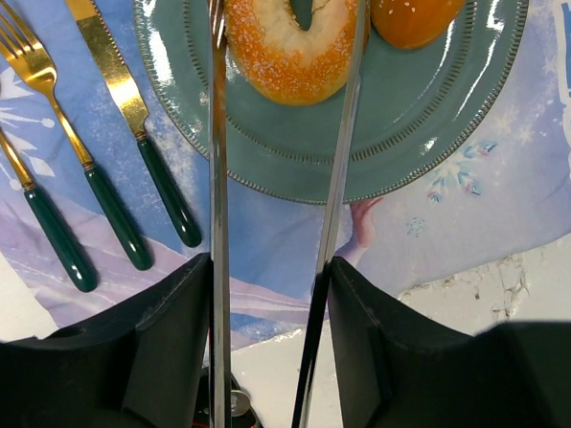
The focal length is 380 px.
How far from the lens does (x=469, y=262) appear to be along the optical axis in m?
0.285

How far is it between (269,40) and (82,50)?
0.126m

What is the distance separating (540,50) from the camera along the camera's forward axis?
0.234 m

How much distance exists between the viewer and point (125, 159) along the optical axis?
9.89 inches

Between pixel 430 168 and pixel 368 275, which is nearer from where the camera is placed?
pixel 430 168

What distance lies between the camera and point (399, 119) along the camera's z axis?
24.0cm

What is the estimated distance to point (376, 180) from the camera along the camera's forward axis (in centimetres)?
24.7

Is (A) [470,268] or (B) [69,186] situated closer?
(B) [69,186]

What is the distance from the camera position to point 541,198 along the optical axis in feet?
0.880

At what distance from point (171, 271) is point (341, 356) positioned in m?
0.190

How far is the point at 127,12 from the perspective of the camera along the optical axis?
0.727ft

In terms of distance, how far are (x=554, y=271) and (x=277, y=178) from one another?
23.2 centimetres

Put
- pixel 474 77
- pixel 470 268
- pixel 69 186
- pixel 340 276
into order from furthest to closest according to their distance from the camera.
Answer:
pixel 470 268 → pixel 69 186 → pixel 474 77 → pixel 340 276

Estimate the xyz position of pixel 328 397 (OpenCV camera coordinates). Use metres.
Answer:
(0.038, 0.163, 0.327)

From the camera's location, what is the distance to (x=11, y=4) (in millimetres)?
219

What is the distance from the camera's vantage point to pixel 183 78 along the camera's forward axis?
0.737 ft

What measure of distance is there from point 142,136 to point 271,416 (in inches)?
10.34

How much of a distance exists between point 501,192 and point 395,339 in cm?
24.4

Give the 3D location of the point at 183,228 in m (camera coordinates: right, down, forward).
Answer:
(-0.071, 0.010, 0.262)

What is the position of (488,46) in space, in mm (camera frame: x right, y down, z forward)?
(120, -100, 221)

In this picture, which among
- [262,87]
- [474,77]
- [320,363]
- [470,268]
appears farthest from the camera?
[320,363]

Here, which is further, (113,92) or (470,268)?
(470,268)

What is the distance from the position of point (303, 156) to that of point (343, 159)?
2.6 centimetres
